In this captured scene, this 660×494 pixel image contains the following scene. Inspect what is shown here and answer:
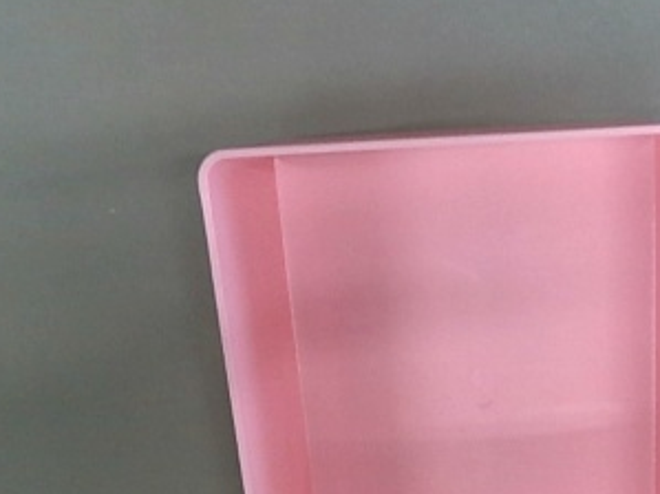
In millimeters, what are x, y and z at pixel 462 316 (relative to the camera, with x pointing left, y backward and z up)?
(-80, -508, -42)

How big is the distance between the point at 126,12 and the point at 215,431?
25.7 centimetres

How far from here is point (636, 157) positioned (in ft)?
1.518

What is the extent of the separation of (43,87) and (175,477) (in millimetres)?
253

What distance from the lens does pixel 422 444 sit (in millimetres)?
536

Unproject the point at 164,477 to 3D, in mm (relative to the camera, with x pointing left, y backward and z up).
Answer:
(105, -573, -149)

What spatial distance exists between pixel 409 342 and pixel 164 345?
151 mm

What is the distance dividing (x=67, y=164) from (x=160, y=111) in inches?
2.56

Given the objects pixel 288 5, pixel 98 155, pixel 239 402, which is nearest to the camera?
pixel 239 402

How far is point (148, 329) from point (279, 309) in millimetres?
89

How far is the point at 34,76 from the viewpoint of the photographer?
1.688ft

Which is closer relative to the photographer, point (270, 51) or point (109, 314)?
point (270, 51)

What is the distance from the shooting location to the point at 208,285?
531mm

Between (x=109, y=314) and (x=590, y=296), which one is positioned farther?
(x=109, y=314)

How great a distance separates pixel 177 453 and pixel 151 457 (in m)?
0.018

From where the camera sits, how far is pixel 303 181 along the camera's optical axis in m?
0.503

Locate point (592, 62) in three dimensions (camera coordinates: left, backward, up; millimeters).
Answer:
(-144, -455, 102)

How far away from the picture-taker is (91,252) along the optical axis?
53.8 centimetres

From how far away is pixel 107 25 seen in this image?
0.499 metres

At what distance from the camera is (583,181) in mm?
472

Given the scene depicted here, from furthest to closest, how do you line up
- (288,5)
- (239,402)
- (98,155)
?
(98,155) > (288,5) > (239,402)

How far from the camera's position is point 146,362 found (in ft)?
1.812
